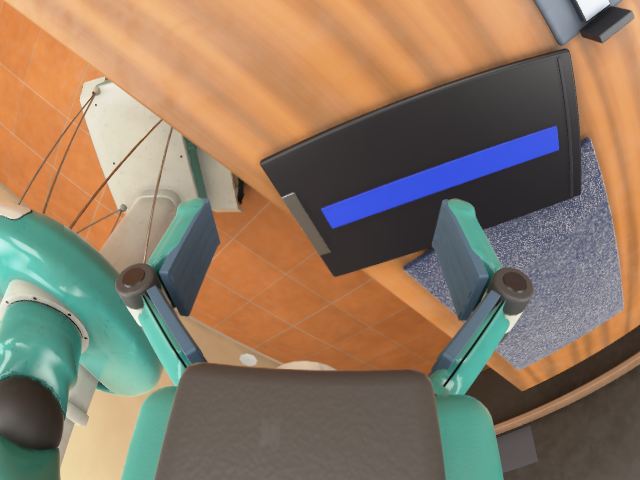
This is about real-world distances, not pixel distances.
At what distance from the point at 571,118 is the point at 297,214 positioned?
11.10 inches

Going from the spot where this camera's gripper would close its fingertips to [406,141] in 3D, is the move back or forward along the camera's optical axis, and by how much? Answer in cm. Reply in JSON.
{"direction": "forward", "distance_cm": 12.3}

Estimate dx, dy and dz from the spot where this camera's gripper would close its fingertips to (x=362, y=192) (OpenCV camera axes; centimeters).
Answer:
(3.7, -3.5, 15.8)

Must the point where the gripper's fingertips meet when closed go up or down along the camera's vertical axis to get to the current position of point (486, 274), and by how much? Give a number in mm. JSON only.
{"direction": "down", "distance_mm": 19}

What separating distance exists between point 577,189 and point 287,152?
0.986 feet

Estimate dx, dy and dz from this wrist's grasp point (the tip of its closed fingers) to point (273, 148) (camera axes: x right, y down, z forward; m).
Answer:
(-0.044, -0.073, 0.145)

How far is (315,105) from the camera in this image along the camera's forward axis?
254mm

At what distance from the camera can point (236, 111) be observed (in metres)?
0.258

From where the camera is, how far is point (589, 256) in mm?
340

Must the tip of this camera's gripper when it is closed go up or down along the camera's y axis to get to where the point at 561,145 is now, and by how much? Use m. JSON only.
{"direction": "up", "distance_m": 0.081}

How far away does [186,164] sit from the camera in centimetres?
89.0

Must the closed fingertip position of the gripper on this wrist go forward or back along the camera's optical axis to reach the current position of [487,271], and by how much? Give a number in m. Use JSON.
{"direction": "back", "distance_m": 0.038}

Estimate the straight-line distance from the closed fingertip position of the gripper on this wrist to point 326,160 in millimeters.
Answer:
153

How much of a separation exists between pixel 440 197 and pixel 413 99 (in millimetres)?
99

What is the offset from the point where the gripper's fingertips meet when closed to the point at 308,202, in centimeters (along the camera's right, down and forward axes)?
(-1.3, -2.7, 16.9)

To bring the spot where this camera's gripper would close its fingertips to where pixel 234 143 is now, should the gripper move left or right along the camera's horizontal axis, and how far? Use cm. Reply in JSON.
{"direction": "left", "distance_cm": 7.9}

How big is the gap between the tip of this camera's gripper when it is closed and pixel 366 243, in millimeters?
202

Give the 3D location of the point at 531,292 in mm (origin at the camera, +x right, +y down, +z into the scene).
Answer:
(65, 16, 85)

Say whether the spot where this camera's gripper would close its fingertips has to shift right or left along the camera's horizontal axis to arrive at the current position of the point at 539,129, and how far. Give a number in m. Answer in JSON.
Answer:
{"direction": "right", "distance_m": 0.195}

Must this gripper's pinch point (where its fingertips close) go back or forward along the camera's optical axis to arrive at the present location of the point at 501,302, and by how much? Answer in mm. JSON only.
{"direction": "back", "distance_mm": 51}
